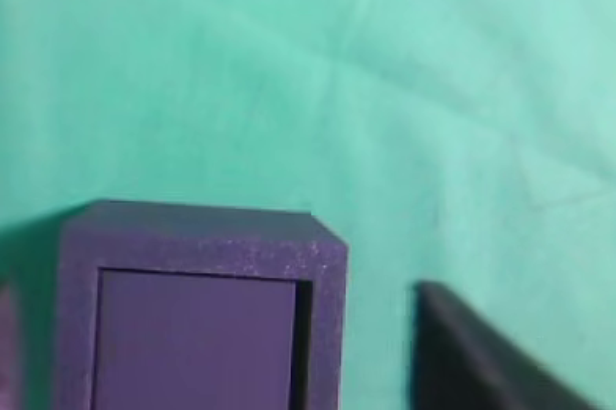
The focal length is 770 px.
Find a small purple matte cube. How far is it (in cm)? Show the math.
Position in the image: (201, 313)
Edge pixels: (56, 355), (338, 370)
Apparent size = √((338 - 56)² + (370 - 355)²) = 282 px
Physical size ≈ 8.0 cm
Distance from the camera = focal length · physical size / apparent size = 770 · 8.0 / 282 = 21.8 cm
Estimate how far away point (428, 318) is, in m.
0.103
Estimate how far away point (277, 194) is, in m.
0.291
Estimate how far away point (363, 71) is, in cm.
29.1
